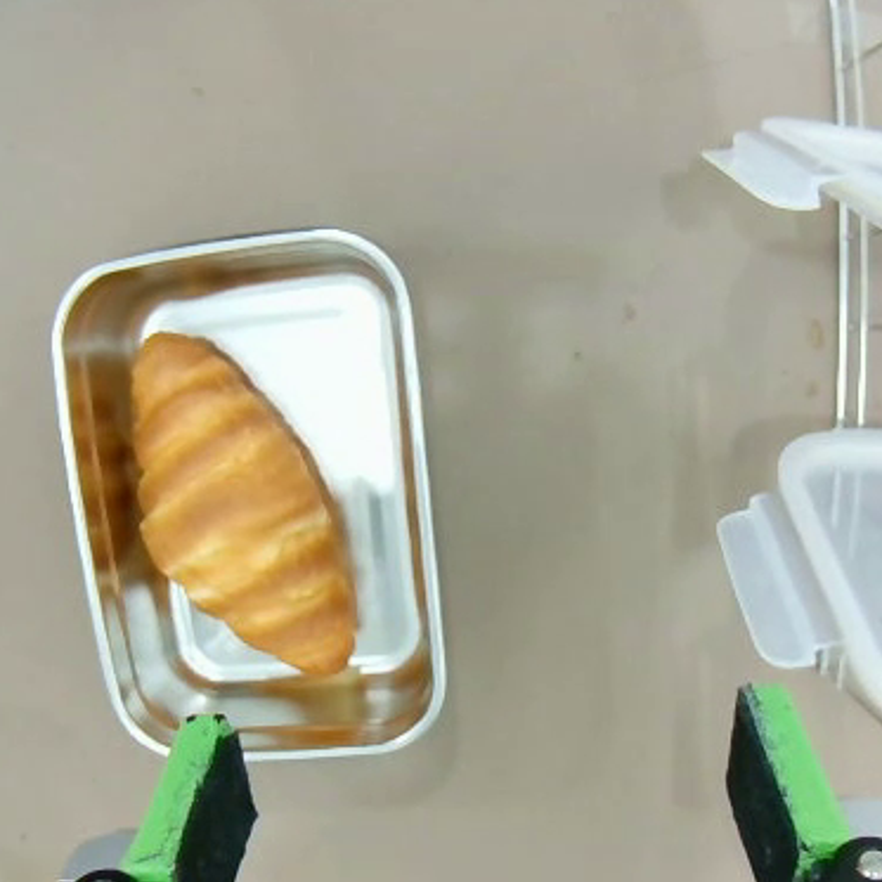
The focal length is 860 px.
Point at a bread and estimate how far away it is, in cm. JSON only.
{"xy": [242, 526], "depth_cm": 29.5}
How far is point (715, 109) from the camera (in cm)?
30.5
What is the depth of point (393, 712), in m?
0.338
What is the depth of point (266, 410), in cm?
30.9
